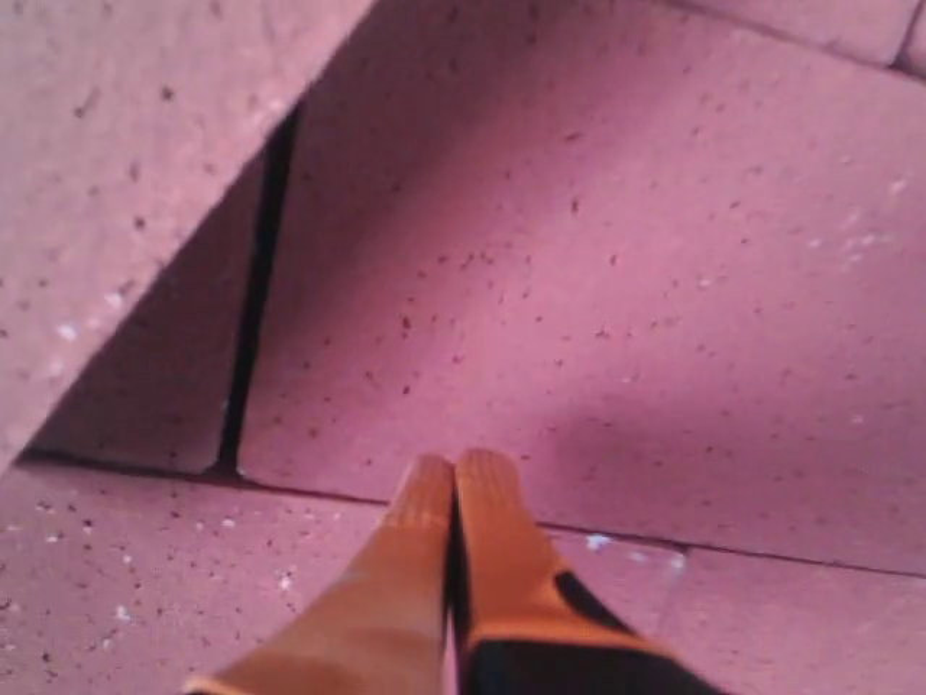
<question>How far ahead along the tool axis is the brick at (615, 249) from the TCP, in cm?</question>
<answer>Around 4.3 centimetres.</answer>
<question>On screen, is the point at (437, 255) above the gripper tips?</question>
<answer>Yes.</answer>
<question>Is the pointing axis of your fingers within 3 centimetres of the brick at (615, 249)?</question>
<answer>No.</answer>
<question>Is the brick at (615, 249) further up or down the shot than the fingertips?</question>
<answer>Up.</answer>
